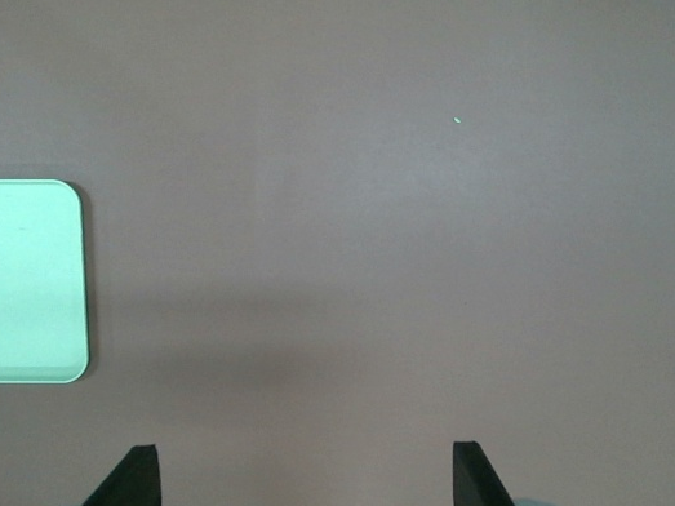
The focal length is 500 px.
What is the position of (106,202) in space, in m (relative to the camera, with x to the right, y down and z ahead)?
(-0.298, -0.066, 0.646)

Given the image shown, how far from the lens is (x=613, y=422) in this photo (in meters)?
0.660

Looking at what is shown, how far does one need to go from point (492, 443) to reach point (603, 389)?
6.49 inches

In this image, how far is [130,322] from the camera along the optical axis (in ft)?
2.158

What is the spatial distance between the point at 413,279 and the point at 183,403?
34.9cm

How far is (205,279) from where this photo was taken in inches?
25.66

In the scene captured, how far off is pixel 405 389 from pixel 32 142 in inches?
22.82

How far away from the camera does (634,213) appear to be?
0.638 meters

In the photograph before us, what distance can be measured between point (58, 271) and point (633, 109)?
76.4cm

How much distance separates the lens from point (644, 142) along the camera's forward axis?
0.630m

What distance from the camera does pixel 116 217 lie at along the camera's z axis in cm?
64.7

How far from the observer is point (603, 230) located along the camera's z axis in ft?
2.100

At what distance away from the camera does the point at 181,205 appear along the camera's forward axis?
2.115 ft

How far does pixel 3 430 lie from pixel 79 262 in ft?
0.861

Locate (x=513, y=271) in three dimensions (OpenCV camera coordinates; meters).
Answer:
(0.228, 0.025, 0.646)

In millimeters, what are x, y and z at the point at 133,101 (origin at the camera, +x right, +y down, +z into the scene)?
(-257, -191, 635)

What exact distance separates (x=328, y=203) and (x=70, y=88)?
1.170 feet

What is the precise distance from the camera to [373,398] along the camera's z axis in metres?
0.662
